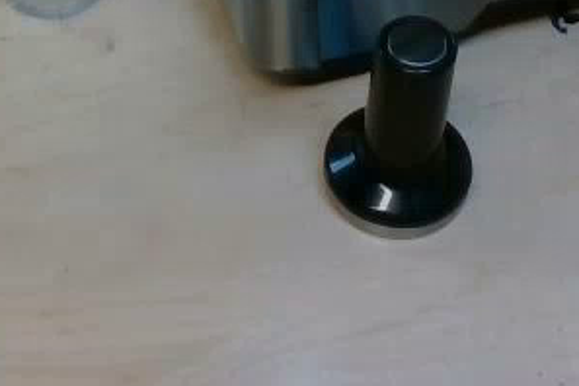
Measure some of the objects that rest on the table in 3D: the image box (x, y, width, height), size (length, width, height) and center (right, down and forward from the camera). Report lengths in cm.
1. black coffee tamper: [324, 18, 148, 220]; [4.7, 3.6, 7.0]; [3.6, -2.0, 37.3] cm

